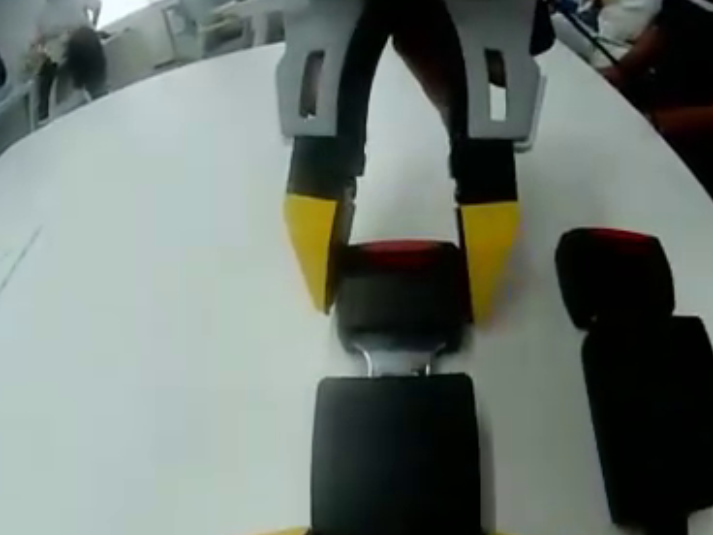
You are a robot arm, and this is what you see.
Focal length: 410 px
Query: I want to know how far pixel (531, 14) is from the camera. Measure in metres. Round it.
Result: 0.12 m.
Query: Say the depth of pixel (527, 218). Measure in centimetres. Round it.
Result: 21 cm.
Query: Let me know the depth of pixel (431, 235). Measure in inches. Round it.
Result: 8 in.
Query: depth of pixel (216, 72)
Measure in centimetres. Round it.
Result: 51 cm.
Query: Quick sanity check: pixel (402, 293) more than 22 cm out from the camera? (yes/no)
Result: No.
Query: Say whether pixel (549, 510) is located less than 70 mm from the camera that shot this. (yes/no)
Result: No.
